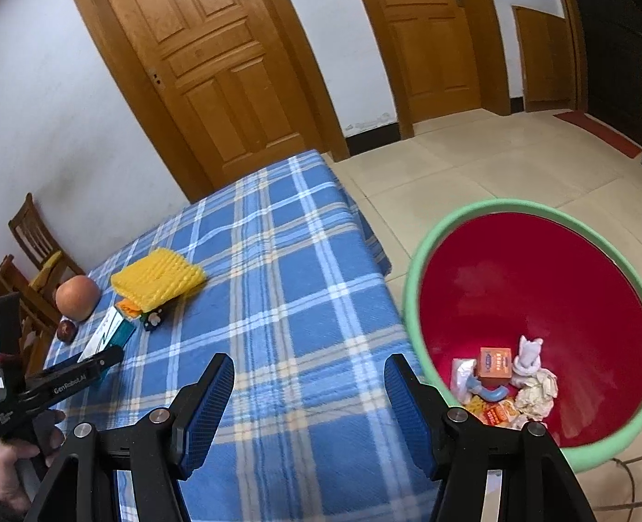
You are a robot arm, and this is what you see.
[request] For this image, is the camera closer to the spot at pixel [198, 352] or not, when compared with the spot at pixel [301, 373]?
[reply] No.
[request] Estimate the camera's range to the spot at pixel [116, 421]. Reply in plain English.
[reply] It's roughly 17.8 cm from the lens.
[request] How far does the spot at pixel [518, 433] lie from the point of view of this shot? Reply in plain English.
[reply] Roughly 6.1 cm.
